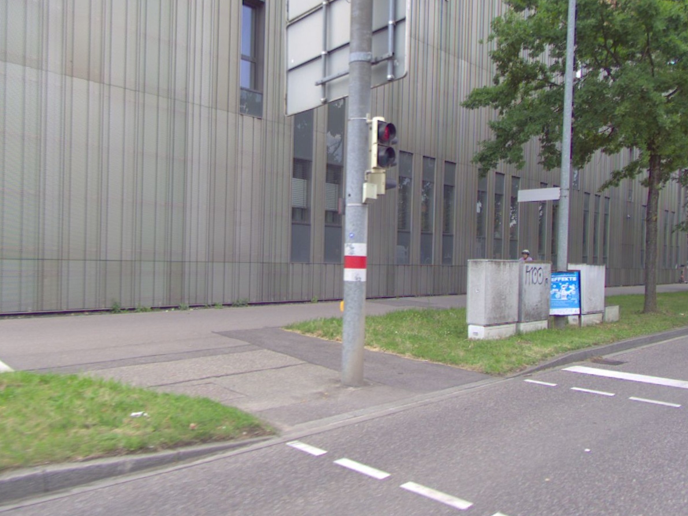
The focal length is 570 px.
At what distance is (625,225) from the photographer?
33.7 metres

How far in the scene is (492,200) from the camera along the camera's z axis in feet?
77.5

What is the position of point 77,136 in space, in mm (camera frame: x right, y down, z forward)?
(-5604, -2459, 11567)

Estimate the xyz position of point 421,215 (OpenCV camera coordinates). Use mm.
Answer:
(2649, -1424, 20221)

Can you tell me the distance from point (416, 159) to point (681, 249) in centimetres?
2904

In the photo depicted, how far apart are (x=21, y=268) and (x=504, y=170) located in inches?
744

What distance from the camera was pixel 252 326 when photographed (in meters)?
11.0

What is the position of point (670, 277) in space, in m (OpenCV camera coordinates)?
(20.93, 1.23, 39.51)

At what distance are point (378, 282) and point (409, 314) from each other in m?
5.45

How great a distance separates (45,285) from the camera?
36.5 ft

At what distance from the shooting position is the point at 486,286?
10135 mm

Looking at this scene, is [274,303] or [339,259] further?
[339,259]

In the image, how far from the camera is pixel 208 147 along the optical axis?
13960mm

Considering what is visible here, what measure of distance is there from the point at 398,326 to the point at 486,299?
1854 mm

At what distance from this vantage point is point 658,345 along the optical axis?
11.1m

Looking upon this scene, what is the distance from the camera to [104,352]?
798 centimetres

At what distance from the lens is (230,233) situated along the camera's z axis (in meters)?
14.5

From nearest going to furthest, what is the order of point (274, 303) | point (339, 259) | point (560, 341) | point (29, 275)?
point (560, 341) → point (29, 275) → point (274, 303) → point (339, 259)

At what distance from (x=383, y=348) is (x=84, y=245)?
6750 millimetres

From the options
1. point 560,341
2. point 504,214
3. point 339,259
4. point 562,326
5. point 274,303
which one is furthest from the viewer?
point 504,214

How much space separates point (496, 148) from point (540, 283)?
6588 millimetres

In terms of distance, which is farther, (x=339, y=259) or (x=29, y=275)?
(x=339, y=259)

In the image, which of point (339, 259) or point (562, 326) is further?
point (339, 259)
